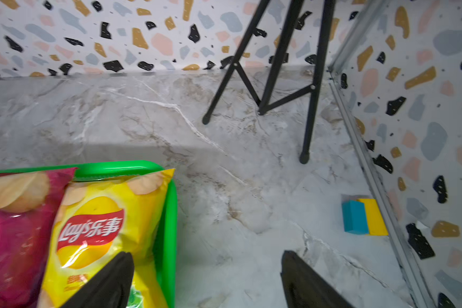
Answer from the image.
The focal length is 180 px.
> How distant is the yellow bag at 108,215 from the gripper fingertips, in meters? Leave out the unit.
0.160
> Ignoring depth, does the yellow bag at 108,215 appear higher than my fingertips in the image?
yes
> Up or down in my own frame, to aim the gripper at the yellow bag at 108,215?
down
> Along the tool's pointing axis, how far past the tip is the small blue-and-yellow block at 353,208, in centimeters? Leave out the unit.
18.5
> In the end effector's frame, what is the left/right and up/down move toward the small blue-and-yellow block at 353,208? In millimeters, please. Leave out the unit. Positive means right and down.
(+258, +128)
